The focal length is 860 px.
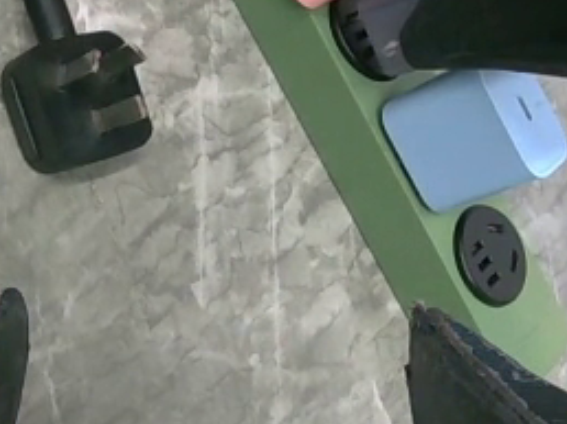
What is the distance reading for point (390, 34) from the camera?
0.271 metres

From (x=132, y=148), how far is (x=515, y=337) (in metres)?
0.153

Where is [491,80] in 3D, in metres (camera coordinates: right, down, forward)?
(0.062, -0.039, 0.259)

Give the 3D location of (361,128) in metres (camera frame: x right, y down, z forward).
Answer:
(0.026, -0.028, 0.291)

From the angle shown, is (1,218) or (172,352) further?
(172,352)

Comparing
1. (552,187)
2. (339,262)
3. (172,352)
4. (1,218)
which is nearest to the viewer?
(1,218)

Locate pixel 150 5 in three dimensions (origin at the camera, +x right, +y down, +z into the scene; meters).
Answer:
(-0.044, -0.068, 0.281)

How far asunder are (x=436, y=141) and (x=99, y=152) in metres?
0.108

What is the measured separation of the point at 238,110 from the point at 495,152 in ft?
0.282

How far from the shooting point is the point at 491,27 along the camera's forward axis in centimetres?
23.8

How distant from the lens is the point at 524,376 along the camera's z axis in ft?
0.356

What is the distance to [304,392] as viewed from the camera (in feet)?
0.917

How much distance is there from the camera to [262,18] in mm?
298

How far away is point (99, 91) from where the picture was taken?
0.236 m

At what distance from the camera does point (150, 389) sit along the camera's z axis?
0.246 meters

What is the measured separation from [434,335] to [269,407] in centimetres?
14.8

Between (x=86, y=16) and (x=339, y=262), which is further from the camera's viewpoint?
(x=339, y=262)

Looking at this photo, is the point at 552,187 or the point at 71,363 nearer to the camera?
the point at 71,363

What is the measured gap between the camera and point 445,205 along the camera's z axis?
0.288 m

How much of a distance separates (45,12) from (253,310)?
0.363ft

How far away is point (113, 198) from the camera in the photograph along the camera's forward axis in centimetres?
25.4

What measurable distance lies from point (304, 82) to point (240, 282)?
2.92 inches

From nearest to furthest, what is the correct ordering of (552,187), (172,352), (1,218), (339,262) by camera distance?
(1,218)
(172,352)
(339,262)
(552,187)
